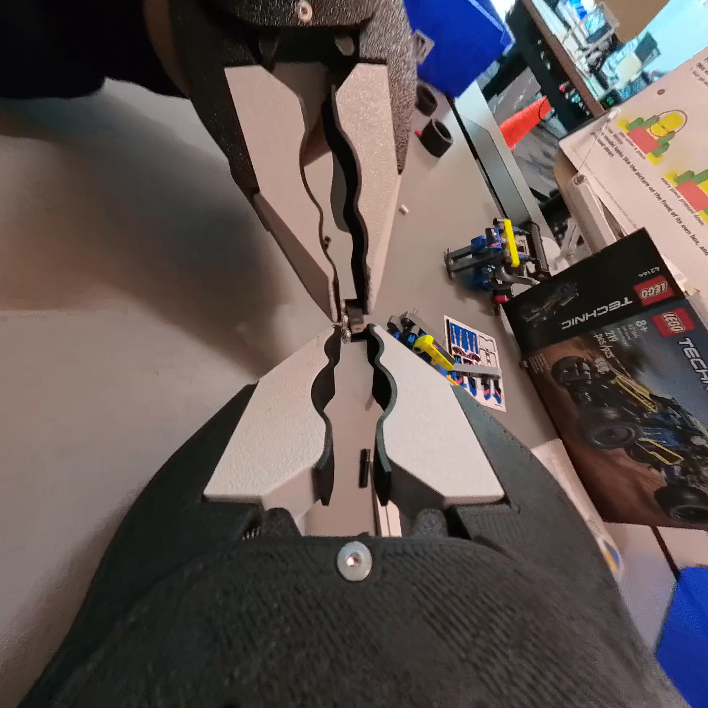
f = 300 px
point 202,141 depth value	22.2 cm.
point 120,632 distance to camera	4.2 cm.
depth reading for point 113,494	13.1 cm.
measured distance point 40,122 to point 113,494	20.9 cm.
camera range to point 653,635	29.3 cm.
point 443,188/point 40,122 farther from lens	Point 443,188.
